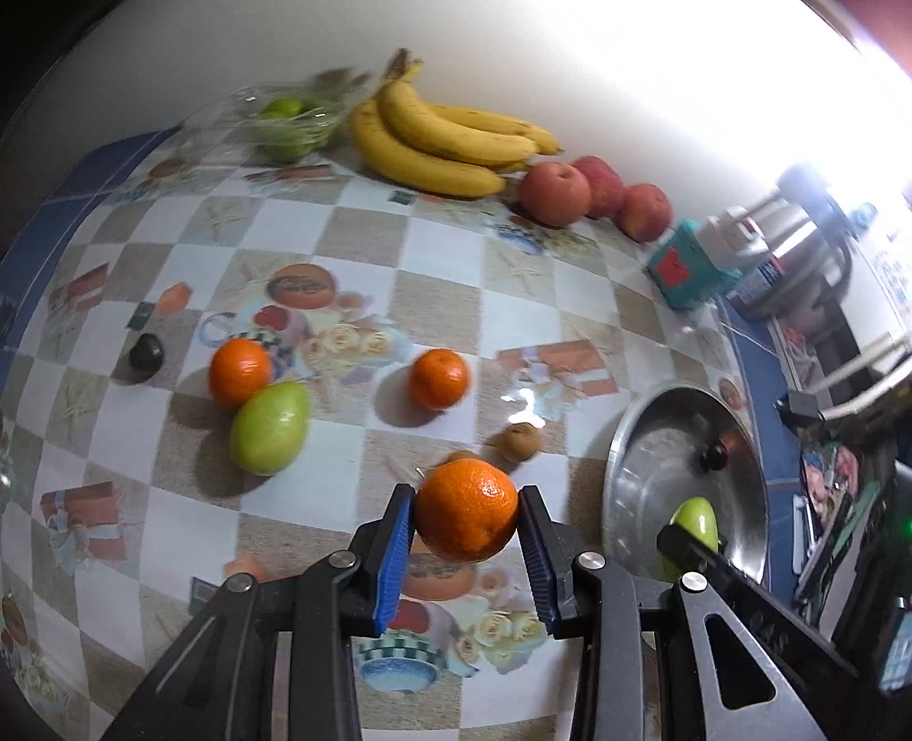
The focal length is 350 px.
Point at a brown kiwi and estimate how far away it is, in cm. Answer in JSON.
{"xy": [517, 441], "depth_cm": 20.0}
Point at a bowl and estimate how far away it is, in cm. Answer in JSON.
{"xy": [639, 421], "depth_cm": 23.5}
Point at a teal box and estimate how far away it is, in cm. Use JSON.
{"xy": [687, 267], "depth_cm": 30.0}
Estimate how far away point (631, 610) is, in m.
0.055
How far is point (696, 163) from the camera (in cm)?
33.0
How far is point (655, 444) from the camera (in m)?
0.258
